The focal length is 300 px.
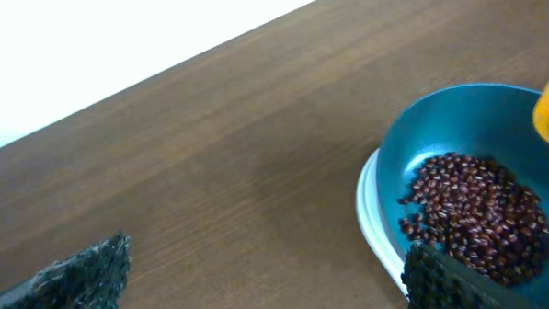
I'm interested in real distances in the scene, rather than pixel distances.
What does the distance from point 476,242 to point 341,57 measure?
26.6cm

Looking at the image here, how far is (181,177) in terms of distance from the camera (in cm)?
33.9

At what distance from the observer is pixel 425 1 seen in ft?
1.407

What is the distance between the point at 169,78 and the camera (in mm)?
413

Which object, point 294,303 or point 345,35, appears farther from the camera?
point 345,35

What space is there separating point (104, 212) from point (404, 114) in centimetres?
31.9

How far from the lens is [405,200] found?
25.4 centimetres

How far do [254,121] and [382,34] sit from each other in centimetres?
21.7

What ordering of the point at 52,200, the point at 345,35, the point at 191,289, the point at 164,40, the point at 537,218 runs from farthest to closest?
the point at 345,35
the point at 164,40
the point at 52,200
the point at 191,289
the point at 537,218

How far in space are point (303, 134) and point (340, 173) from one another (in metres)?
0.063

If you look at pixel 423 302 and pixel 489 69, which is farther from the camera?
pixel 489 69

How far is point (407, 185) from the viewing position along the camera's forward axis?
262 millimetres

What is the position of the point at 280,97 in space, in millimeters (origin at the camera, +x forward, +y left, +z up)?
(376, -7, 72)

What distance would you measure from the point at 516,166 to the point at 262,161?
0.769ft

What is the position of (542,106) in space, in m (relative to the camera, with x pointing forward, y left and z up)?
(0.165, -0.149, 0.027)

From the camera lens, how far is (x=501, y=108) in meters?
0.235

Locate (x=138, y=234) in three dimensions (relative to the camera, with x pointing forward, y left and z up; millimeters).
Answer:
(312, 143, -85)

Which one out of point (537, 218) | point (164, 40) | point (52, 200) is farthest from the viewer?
point (164, 40)

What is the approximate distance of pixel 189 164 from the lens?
0.345m

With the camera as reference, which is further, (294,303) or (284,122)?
(284,122)

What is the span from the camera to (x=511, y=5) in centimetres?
40.6

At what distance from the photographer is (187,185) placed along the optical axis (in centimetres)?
33.3

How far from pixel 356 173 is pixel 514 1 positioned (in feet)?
1.146
